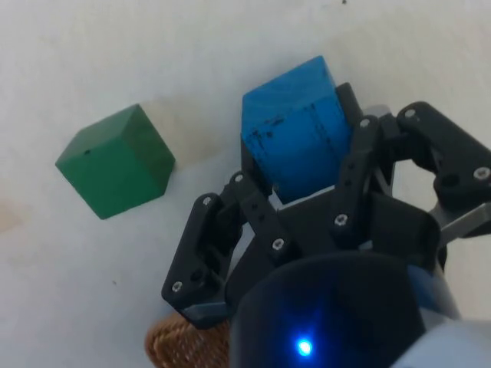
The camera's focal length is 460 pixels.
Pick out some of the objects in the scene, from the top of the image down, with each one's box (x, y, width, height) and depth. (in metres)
green cube: [56, 105, 119, 114], 0.289 m
brown wicker basket: [145, 313, 84, 55], 0.388 m

